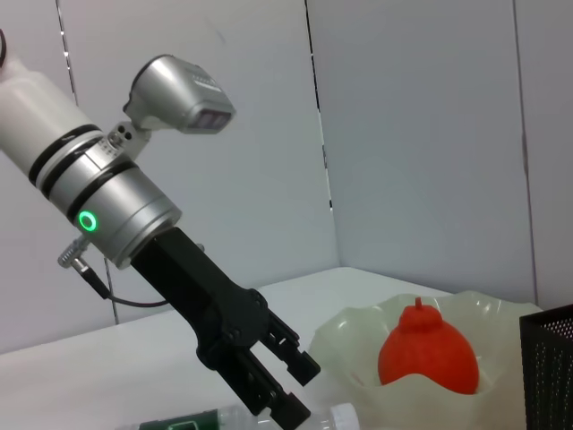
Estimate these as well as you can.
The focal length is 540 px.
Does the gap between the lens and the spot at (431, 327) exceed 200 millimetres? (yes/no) Yes.
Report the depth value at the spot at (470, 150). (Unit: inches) 27.7 inches.
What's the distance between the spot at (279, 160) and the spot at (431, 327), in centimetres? 53.2 centimetres.
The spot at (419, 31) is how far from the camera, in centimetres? 73.8 centimetres.
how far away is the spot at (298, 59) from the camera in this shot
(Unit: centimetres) 93.7 centimetres.
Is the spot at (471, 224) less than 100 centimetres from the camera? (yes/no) Yes.
